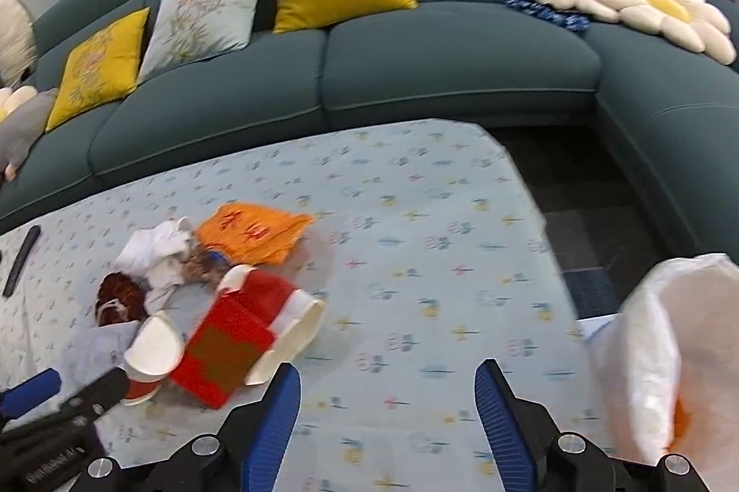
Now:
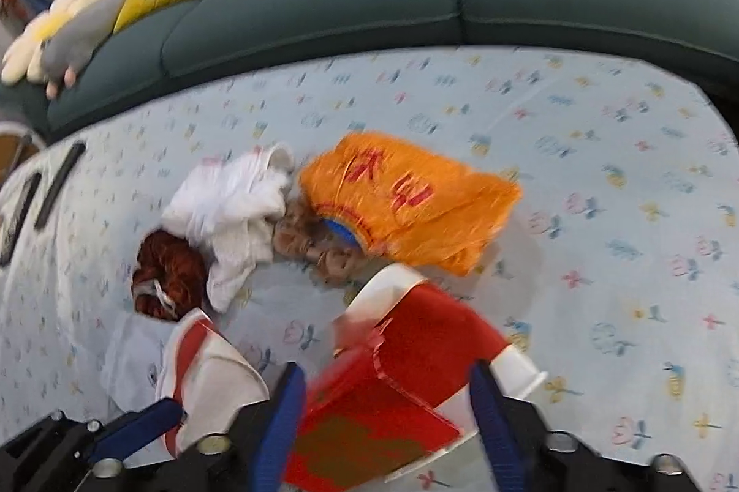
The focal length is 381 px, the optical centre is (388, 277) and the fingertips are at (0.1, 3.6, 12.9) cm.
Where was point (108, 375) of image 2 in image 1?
[81, 370]
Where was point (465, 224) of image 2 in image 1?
[280, 238]
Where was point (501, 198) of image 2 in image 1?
[302, 223]
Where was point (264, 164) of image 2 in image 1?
[176, 228]
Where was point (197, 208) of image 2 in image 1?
[138, 254]
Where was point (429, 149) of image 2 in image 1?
[271, 207]
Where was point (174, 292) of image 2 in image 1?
[126, 305]
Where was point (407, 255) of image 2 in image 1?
[248, 260]
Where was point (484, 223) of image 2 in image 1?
[289, 235]
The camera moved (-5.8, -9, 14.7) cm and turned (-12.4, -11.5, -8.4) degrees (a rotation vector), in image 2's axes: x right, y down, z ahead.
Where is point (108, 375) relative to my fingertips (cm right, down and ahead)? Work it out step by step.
In image 1: (81, 370)
Lens distortion: noticeable, but triangulation still works here
With the camera's turn undone = (81, 370) rotated by (12.4, 11.5, 8.4) degrees = (191, 246)
Shift in y = 246 − 375 = -129 px
Pixels from centre = 246 − 277 = -31 px
Depth = (focal length × move down − pixels from centre × move ahead) / shift = (381 × (-9) − (-31) × 14.7) / (-129) = (-3429 − (-455.7)) / (-129) = -2973.3 / (-129) = 23.0 cm
Right of the camera ≈ -21.8 cm
Down from the camera ≈ 7.6 cm
From the fingertips = (right, down, depth) − fingertips = (-21.8, 7.6, 23.0) − (0.1, 3.6, 12.9) = (-21.9, 4.0, 10.1) cm
Is that point where the fingertips would close? no
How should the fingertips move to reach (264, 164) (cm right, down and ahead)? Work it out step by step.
In image 1: (176, 228)
Lens distortion: too large to triangulate
Estimated depth ≈ 24.4 cm
Right of the camera ≈ -8.5 cm
Down from the camera ≈ -7.7 cm
From the fingertips = (right, down, depth) − fingertips = (-8.5, -7.7, 24.4) − (0.1, 3.6, 12.9) = (-8.6, -11.3, 11.5) cm
Is that point where the fingertips would close? no
